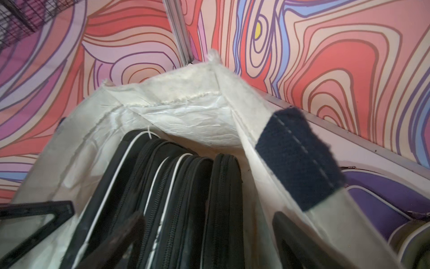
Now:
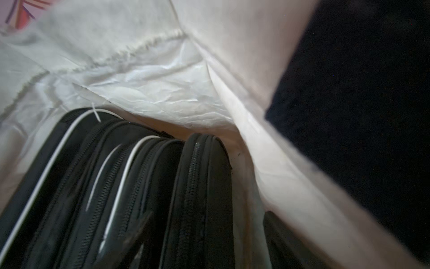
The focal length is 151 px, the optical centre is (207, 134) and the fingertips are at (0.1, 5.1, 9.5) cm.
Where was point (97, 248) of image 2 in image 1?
[156, 230]
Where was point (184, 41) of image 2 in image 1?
[220, 96]
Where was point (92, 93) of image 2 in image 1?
[143, 118]
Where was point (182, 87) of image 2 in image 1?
[211, 116]
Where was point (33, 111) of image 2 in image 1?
[104, 131]
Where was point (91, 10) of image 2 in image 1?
[172, 81]
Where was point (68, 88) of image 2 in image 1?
[129, 115]
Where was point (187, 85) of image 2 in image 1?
[216, 115]
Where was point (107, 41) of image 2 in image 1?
[175, 93]
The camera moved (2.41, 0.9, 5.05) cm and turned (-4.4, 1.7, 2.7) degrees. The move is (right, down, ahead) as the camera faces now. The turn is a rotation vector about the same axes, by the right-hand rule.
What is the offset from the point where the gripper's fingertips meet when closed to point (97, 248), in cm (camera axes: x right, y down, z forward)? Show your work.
In image 1: (156, 230)
Lens distortion: small
Without the rotation = (156, 230) rotated by (4.4, -1.7, -2.7) degrees = (158, 218)
Parallax in x = 158 − 97 = 61 px
Pixels from centre = 158 − 207 = -49 px
Depth = (focal length × move right − pixels from centre × move ahead) / parallax = (151 × 2.41 − (-49) × 5.05) / 61 = (363.91 − (-247.45)) / 61 = 611.36 / 61 = 10.0 cm
Right of the camera ≈ -7.3 cm
Down from the camera ≈ 7.1 cm
Offset = (right, down, depth) − fingertips = (-7.3, 7.1, 10.0) − (0.1, 5.1, 9.5) = (-7.4, 2.0, 0.5) cm
Between the fingers? no
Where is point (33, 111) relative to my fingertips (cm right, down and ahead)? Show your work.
In image 1: (104, 131)
Lens distortion: small
Without the rotation = (104, 131) rotated by (4.4, -1.7, -2.7) degrees = (97, 124)
Parallax in x = 97 − 33 = 64 px
Pixels from centre = 97 − 207 = -110 px
Depth = (focal length × move right − pixels from centre × move ahead) / parallax = (151 × 2.41 − (-110) × 5.05) / 64 = (363.91 − (-555.5)) / 64 = 919.41 / 64 = 14.4 cm
Right of the camera = (x − centre x) × depth / focal length = (33 − 207) × 14.4 / 151 = -16.6 cm
Down from the camera = (y − centre y) × depth / focal length = (111 − 134) × 14.4 / 151 = -2.2 cm
Offset = (right, down, depth) − fingertips = (-16.6, -2.2, 14.4) − (0.1, 5.1, 9.5) = (-16.7, -7.3, 4.9) cm
Between the fingers? no
